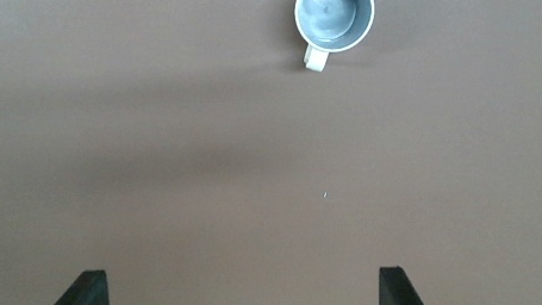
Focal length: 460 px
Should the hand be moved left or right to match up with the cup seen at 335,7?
The answer is right.

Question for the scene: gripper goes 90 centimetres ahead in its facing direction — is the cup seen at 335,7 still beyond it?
no

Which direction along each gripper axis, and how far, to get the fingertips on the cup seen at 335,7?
Move 8.7 centimetres to the right, 13.5 centimetres up and 41.8 centimetres forward.

